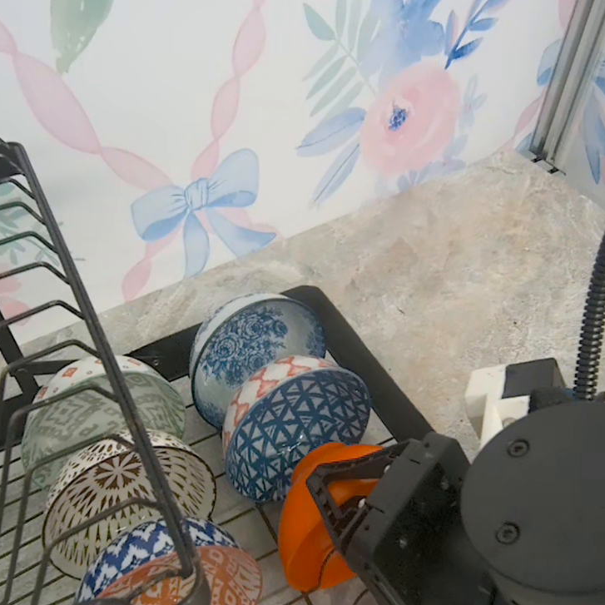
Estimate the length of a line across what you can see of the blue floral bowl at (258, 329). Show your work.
Physical size ≈ 10.8 cm
Edge pixels: (191, 387), (307, 307)
Apparent size = sqrt((307 - 191)^2 + (387 - 307)^2) = 141 px
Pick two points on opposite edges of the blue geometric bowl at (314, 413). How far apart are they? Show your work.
Physical size ≈ 11.3 cm
Edge pixels: (230, 479), (362, 380)
Apparent size = sqrt((362 - 230)^2 + (479 - 380)^2) = 165 px
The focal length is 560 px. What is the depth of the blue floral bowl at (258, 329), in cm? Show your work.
Distance from the camera = focal length * physical size / apparent size = 560 * 10.8 / 141 = 42.9 cm
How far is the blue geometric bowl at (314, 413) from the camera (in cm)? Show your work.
Distance from the camera = focal length * physical size / apparent size = 560 * 11.3 / 165 = 38.4 cm
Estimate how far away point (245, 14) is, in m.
0.49
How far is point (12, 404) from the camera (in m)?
0.43
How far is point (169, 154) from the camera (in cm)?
53.2
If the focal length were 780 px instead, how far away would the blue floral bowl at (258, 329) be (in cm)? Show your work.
Distance from the camera = focal length * physical size / apparent size = 780 * 10.8 / 141 = 59.7 cm
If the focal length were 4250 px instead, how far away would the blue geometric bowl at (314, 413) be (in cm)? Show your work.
Distance from the camera = focal length * physical size / apparent size = 4250 * 11.3 / 165 = 291.1 cm
